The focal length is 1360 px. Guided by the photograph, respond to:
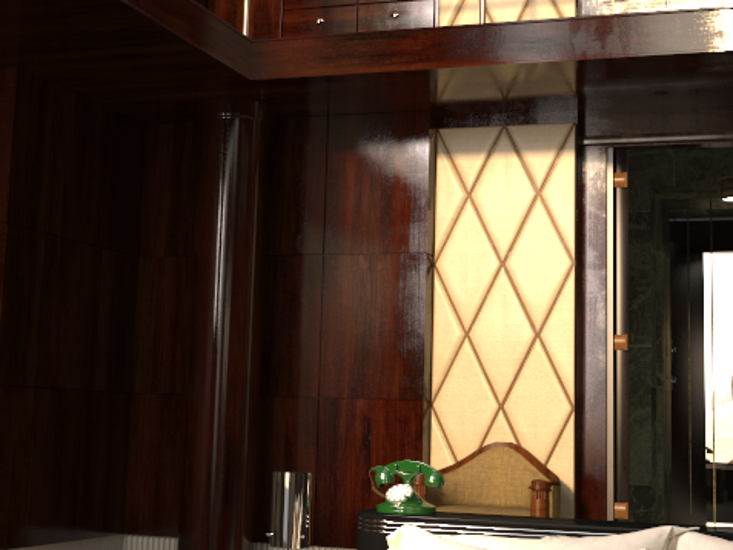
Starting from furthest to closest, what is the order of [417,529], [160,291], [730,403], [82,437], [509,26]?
[730,403]
[160,291]
[82,437]
[509,26]
[417,529]

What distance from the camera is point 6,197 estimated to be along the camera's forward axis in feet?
16.9

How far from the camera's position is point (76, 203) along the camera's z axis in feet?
18.4

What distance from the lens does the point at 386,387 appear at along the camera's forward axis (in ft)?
18.6

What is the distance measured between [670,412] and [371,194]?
2.41 m

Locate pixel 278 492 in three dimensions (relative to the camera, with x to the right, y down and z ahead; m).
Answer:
(-0.21, 0.53, 3.34)

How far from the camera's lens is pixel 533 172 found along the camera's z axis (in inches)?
223

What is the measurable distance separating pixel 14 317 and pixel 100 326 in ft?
2.14

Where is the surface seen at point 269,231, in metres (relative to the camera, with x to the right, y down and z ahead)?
(-0.42, -0.19, 5.93)

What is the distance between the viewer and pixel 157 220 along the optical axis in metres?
6.12

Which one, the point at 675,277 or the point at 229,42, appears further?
the point at 675,277

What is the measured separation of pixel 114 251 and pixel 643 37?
2471mm

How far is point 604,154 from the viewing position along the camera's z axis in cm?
573

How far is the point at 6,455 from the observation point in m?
5.15

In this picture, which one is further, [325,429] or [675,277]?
[675,277]

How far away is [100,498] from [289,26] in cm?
225

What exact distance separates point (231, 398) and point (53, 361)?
73 centimetres

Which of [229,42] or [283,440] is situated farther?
[283,440]

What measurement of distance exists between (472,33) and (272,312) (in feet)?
5.16

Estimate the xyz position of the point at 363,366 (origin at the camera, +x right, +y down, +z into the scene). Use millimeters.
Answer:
(-14, 380, 5721)

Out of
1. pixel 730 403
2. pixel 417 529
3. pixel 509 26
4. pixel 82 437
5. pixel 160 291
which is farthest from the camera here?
pixel 730 403

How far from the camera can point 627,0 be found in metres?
5.69

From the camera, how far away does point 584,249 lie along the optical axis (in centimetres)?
571
